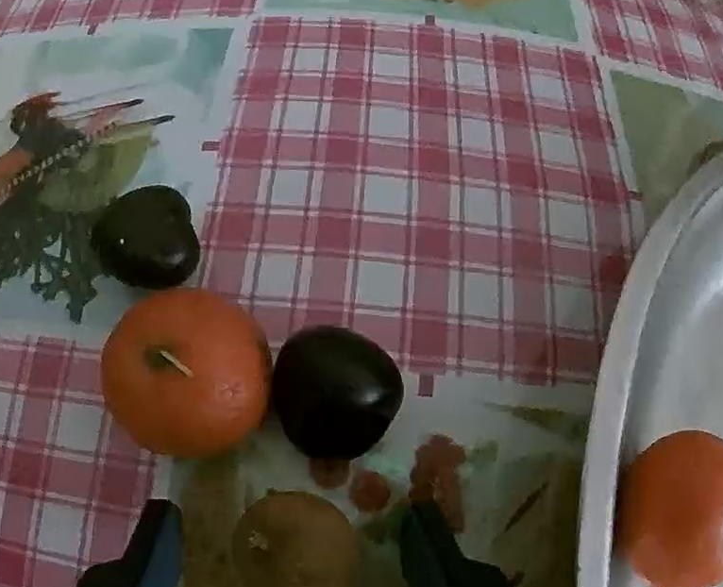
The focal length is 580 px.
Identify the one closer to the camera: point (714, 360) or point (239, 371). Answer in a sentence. That would be point (239, 371).
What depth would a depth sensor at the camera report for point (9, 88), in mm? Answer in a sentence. That's 172 mm.
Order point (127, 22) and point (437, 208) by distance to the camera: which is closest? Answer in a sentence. The nearer one is point (437, 208).
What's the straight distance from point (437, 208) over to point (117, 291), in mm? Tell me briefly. Roughly 87 mm in a straight line.
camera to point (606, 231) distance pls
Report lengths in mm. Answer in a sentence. The depth is 155 mm.
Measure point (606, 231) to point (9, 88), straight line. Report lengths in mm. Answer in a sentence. It comes to 202 mm.
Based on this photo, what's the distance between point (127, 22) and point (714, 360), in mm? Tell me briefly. ~220 mm
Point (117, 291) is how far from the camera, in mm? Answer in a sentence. The depth is 141 mm.
